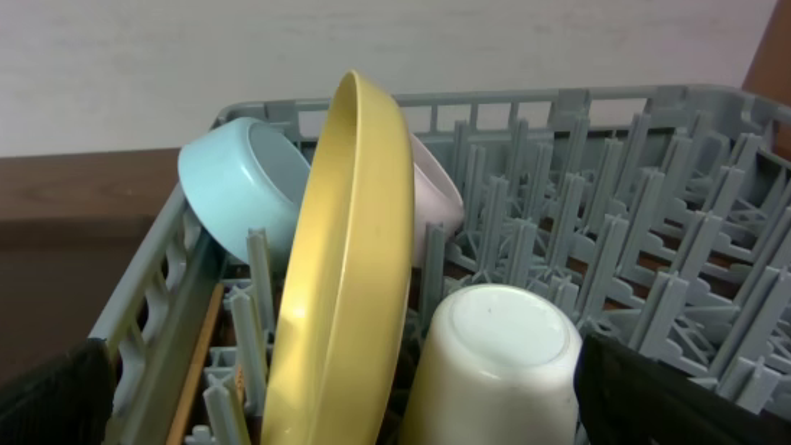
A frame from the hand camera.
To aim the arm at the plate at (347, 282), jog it 0.3 centimeters right and 1.1 centimeters up.
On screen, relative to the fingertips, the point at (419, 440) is lower.
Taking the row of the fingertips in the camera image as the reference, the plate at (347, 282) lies above it.
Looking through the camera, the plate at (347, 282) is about 10.7 centimeters away.
